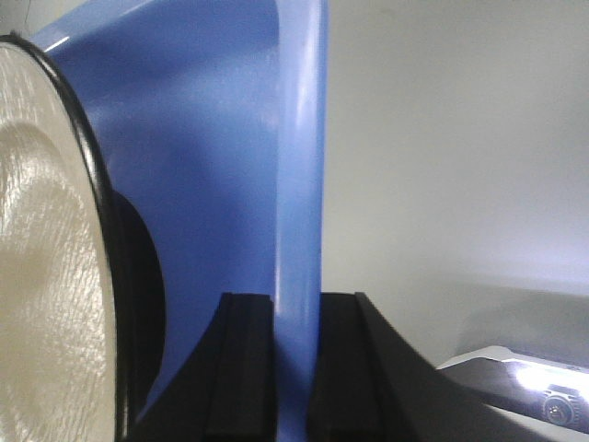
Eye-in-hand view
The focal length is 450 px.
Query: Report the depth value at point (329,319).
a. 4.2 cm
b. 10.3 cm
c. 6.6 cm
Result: b. 10.3 cm
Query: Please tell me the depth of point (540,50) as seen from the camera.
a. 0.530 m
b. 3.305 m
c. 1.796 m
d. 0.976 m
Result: d. 0.976 m
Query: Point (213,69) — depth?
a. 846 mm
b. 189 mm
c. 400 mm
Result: b. 189 mm
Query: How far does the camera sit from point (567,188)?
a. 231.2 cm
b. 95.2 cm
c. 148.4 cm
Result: b. 95.2 cm
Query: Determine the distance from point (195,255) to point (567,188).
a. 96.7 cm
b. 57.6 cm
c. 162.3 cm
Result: a. 96.7 cm
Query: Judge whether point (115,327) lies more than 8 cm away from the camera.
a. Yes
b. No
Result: a. Yes
